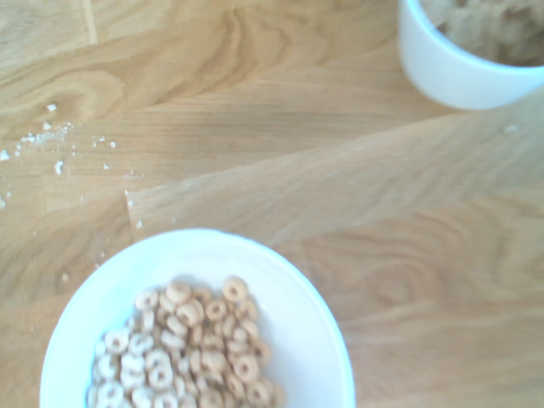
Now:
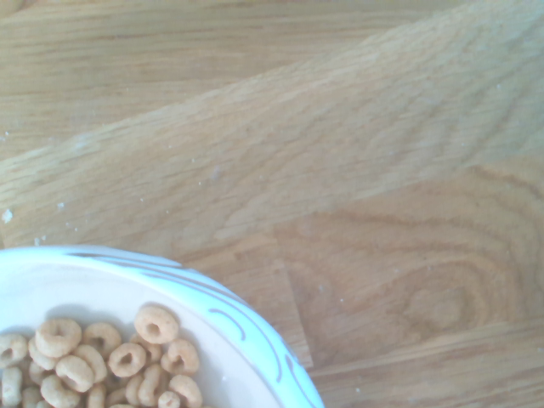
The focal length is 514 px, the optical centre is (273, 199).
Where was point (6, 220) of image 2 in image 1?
[138, 227]
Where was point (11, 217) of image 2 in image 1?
[141, 225]
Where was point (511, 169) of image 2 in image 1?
[435, 214]
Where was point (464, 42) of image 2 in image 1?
[411, 144]
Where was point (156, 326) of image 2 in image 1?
[235, 289]
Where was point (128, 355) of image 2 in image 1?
[217, 307]
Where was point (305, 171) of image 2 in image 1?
[321, 208]
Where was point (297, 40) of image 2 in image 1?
[320, 135]
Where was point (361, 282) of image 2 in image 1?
[351, 274]
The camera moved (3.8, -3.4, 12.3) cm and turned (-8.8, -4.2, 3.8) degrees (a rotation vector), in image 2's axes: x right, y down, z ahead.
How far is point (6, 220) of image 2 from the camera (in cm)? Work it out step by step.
Same point in image 1: (138, 227)
Lens distortion: small
Corrected for the turn = (138, 227) rotated by (8.8, 4.2, -3.8) degrees = (177, 156)
Shift in x = 177 - 6 = 171 px
Pixels from centre = 177 - 273 = -96 px
Depth = (focal length * move right - pixels from centre * move ahead) / shift = (514 * 3.8 - (-96) * 12.3) / 171 = (1953.2 - (-1180.8)) / 171 = 3134 / 171 = 18.3 cm
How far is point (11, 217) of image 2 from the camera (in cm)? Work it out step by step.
Same point in image 1: (141, 225)
Lens distortion: small
Corrected for the turn = (141, 225) rotated by (8.8, 4.2, -3.8) degrees = (180, 153)
Shift in x = 180 - 11 = 169 px
Pixels from centre = 180 - 273 = -93 px
Depth = (focal length * move right - pixels from centre * move ahead) / shift = (514 * 3.8 - (-93) * 12.3) / 169 = (1953.2 - (-1143.9)) / 169 = 3097.1 / 169 = 18.3 cm
